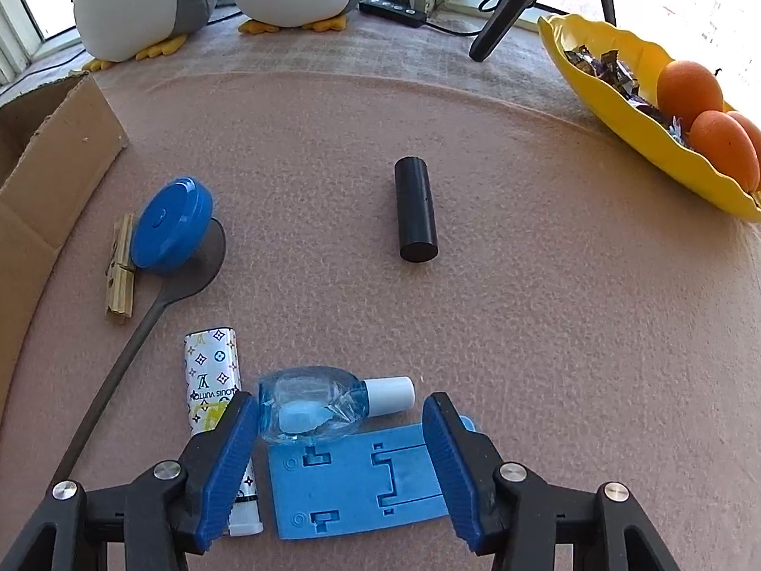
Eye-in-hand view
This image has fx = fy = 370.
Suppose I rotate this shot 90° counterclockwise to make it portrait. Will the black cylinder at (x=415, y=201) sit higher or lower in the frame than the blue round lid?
Higher.

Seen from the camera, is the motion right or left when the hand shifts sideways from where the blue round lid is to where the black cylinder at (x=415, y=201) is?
Right.

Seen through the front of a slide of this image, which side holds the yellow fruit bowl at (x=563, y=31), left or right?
Right.

